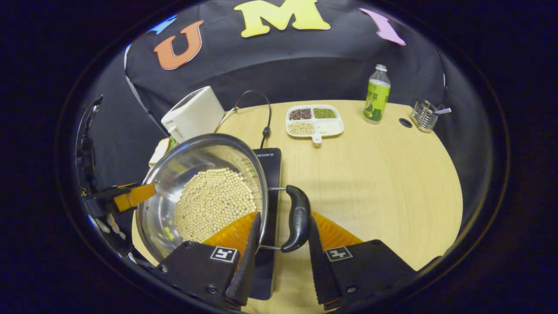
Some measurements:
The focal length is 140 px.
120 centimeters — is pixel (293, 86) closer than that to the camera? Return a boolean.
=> True
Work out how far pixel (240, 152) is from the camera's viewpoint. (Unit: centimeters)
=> 19.6 centimeters.
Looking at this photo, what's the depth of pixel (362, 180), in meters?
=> 0.255 meters.
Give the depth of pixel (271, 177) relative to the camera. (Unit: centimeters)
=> 23.9 centimeters.
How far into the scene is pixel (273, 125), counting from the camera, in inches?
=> 16.7 inches.
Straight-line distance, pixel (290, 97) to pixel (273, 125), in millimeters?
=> 253 millimeters.
